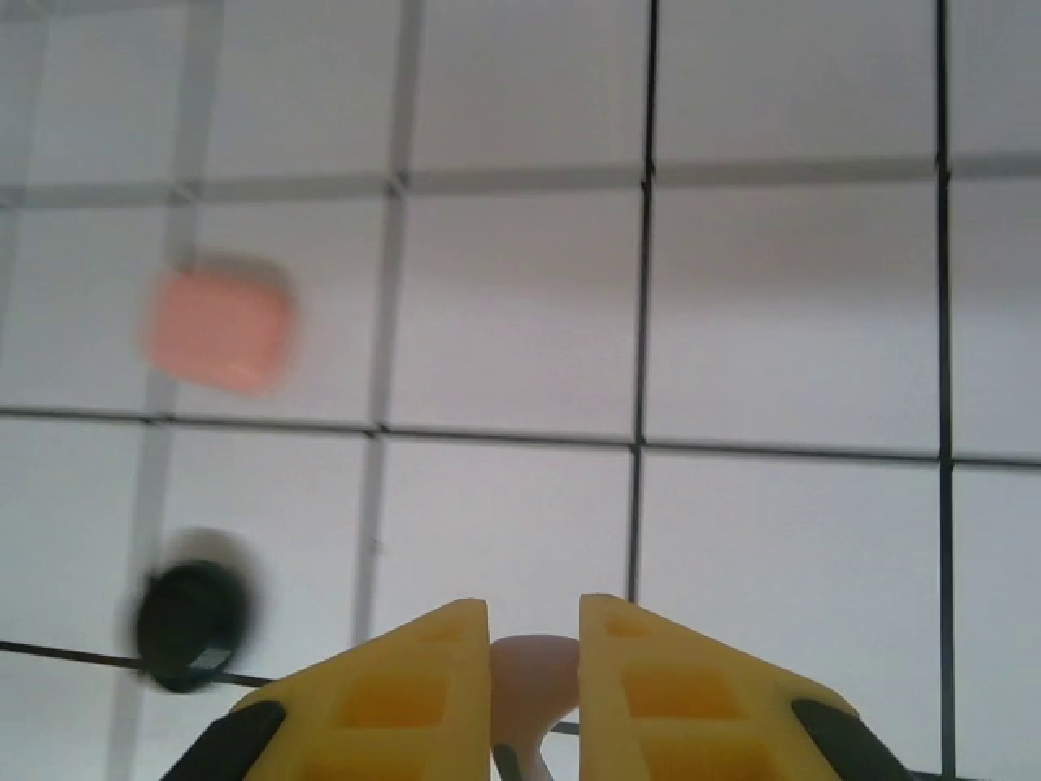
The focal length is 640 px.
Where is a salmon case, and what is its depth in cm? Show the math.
Pixel: (222, 331)
Opposite edges: (153, 316), (291, 344)
Apparent size = √((291 − 153)² + (344 − 316)²) = 141 px
Real size ≈ 5.7 cm
Distance from the camera = focal length × real size / apparent size = 640 × 5.7 / 141 = 25.9 cm
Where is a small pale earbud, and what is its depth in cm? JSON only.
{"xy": [535, 674], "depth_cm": 9.4}
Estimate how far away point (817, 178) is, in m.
0.228
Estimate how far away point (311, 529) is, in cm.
25.1
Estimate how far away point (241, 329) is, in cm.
24.6
